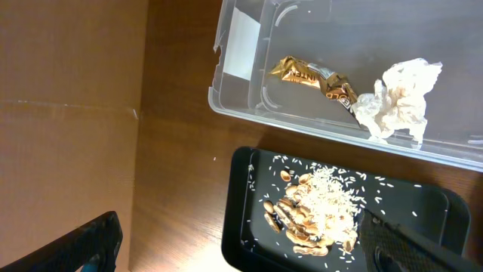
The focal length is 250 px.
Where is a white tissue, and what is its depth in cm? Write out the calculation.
Location: (400, 99)
Edges: (381, 143), (403, 62)
Size in the image = sqrt((403 - 381)^2 + (143 - 62)^2) = 84 px
Physical size ≈ 8.6 cm
Distance from the camera = focal length * physical size / size in the image = 250 * 8.6 / 84 = 25.6 cm
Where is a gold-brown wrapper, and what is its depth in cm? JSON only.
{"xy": [313, 78], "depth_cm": 31.9}
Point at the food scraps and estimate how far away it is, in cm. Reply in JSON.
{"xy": [313, 215], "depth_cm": 33.1}
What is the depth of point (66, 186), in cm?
45.2
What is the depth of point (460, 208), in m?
0.25
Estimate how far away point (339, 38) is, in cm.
31.5
